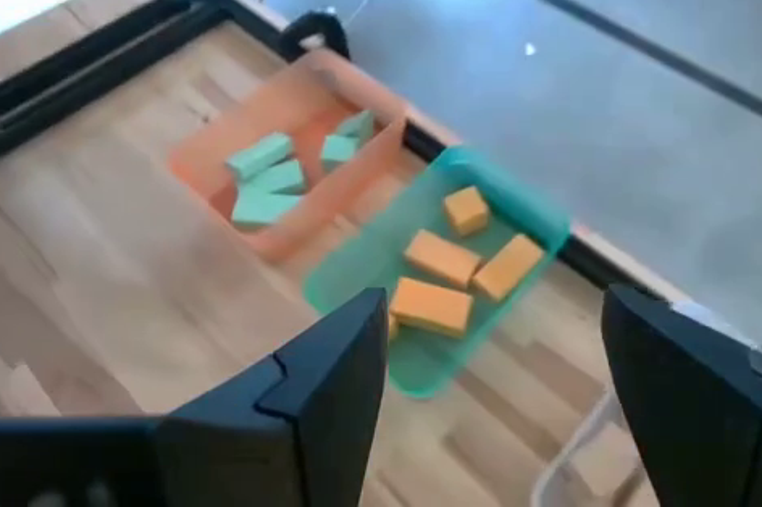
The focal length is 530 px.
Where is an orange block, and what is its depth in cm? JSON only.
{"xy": [428, 305], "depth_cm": 41.8}
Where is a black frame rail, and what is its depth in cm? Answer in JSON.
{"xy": [94, 65], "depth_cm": 59.1}
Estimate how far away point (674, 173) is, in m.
1.599
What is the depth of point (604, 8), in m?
2.000
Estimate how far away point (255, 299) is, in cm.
45.5
